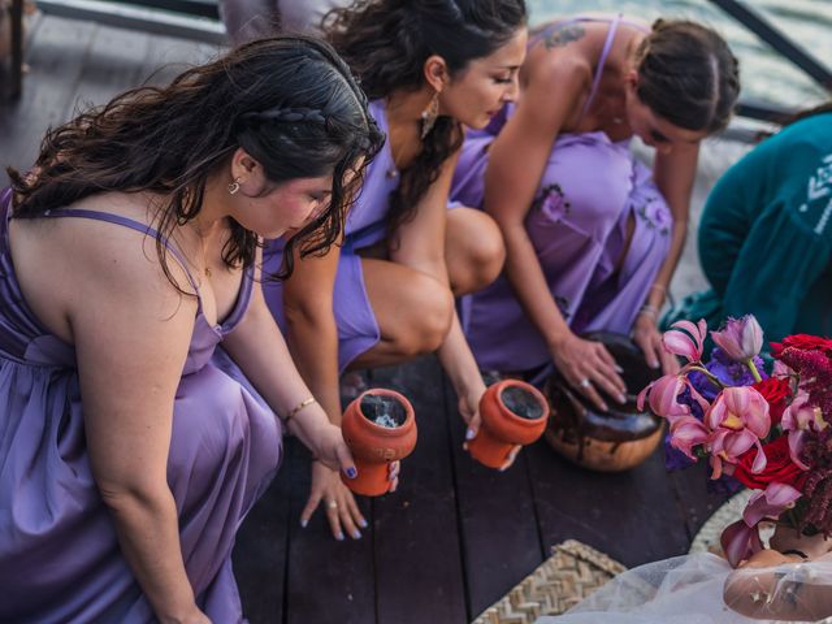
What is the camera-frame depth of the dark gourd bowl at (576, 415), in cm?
225.0
